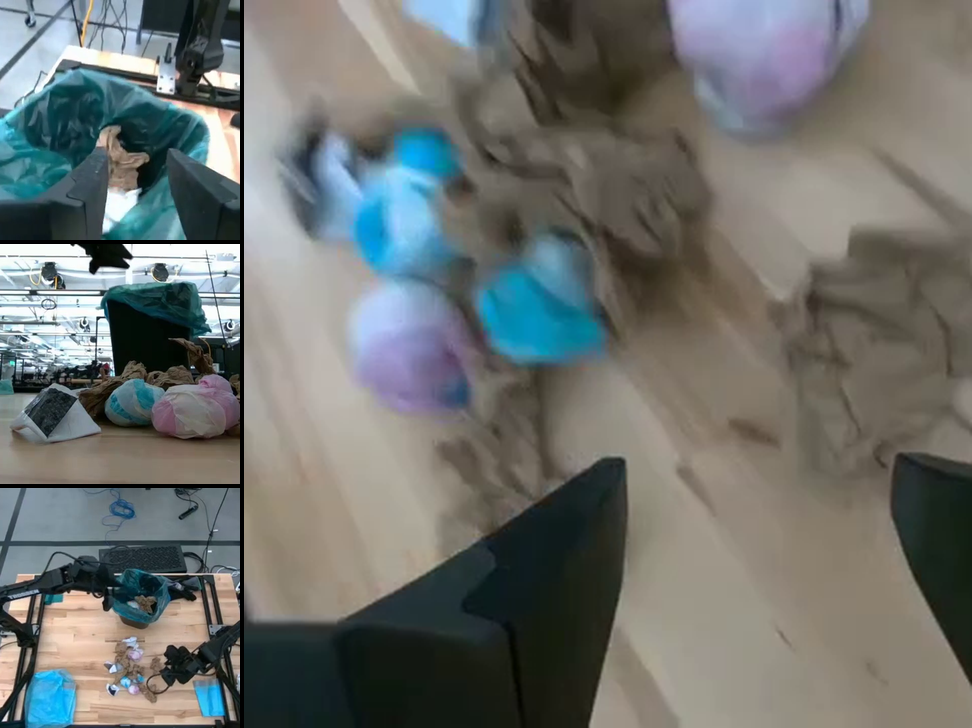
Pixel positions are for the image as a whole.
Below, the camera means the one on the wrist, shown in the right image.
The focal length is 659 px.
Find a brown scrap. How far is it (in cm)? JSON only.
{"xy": [888, 353], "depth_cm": 18.1}
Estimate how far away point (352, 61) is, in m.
0.282
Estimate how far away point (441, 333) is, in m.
0.211
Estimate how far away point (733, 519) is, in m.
0.194
